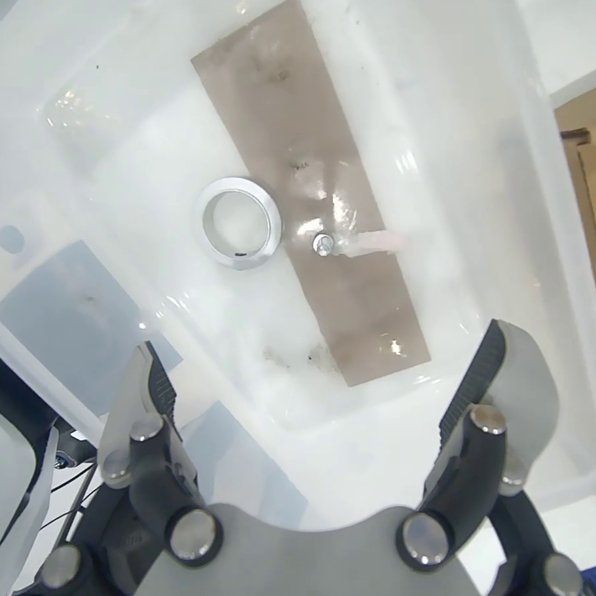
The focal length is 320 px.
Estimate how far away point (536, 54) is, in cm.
14.4
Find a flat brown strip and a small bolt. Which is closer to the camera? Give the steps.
Flat brown strip: at (307, 122), depth ≈ 16.2 cm
Small bolt: at (324, 243), depth ≈ 18.7 cm
Compare the depths: 16.2 < 18.7
Closer: flat brown strip
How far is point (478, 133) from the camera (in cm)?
16.1
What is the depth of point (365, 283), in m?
0.20
